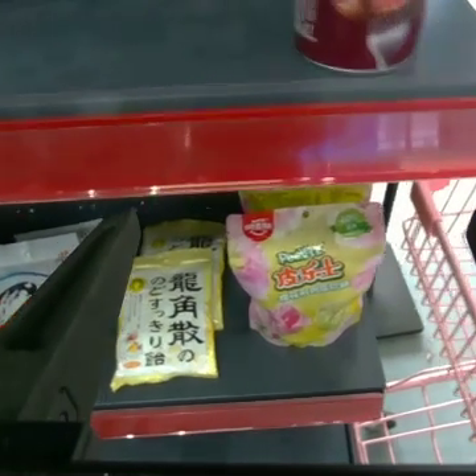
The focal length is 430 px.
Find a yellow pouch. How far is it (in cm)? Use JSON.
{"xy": [308, 270], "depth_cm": 48.0}
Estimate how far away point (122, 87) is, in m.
0.20
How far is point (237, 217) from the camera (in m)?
0.46
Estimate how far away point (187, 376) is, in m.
0.54
